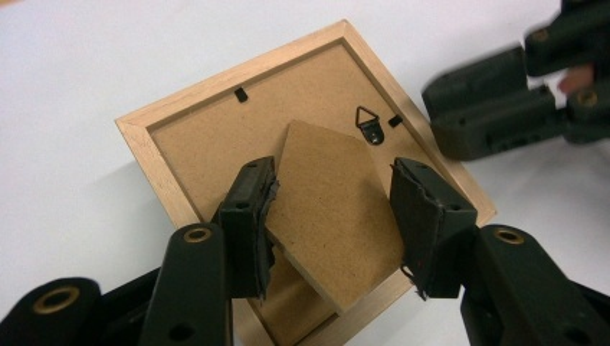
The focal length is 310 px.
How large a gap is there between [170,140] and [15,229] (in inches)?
4.33

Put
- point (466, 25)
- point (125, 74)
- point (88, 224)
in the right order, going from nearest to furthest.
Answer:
point (88, 224) < point (125, 74) < point (466, 25)

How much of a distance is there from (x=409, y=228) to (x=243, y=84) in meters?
0.090

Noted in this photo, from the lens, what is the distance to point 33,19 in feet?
0.758

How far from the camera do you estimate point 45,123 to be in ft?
0.616

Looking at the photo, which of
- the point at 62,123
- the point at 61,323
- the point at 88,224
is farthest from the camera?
the point at 62,123

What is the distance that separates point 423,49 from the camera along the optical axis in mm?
232

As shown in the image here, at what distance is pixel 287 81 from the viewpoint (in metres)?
0.144

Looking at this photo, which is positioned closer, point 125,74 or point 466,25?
point 125,74

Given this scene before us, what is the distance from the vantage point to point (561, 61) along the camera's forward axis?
0.422 feet

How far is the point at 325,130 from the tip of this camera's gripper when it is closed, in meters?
0.031

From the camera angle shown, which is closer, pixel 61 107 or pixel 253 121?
pixel 253 121

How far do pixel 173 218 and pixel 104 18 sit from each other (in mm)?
217

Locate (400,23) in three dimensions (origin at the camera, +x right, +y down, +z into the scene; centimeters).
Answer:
(7.5, -11.8, 24.5)

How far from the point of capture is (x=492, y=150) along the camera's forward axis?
12.4 cm

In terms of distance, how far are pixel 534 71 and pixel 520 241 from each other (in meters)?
0.101

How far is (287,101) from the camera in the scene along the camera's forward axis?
0.456ft

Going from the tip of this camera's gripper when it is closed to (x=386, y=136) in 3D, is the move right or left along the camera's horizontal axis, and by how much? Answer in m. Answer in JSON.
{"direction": "right", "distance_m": 0.029}

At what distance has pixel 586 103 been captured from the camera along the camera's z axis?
10.4 centimetres

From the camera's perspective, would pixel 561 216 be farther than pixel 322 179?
Yes

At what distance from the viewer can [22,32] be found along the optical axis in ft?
0.735

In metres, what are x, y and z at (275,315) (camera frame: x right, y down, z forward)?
(-0.010, 0.047, 0.103)

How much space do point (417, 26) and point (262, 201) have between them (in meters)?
0.226

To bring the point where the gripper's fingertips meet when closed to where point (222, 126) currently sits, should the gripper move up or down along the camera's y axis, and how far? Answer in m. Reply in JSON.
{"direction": "up", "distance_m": 0.027}

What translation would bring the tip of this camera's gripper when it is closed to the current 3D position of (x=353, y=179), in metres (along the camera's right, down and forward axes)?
(0.006, -0.005, -0.009)

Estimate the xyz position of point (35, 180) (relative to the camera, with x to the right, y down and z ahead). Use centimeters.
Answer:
(-14.8, 0.4, 17.0)
